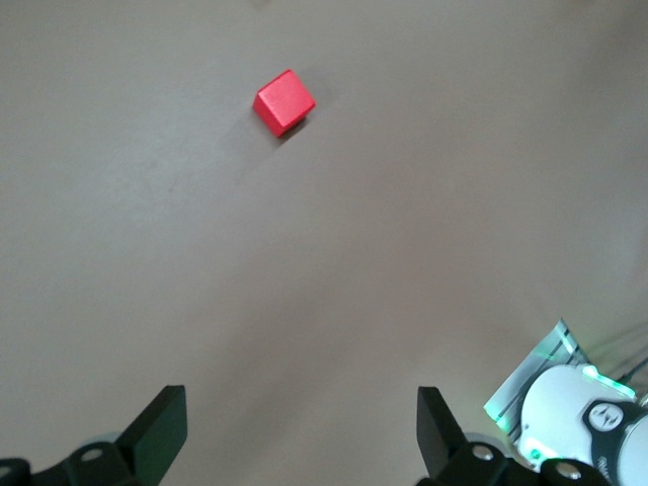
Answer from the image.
[INFO] delta to the red block (gripper frame): left: 4 centimetres, up: 20 centimetres and forward: 29 centimetres
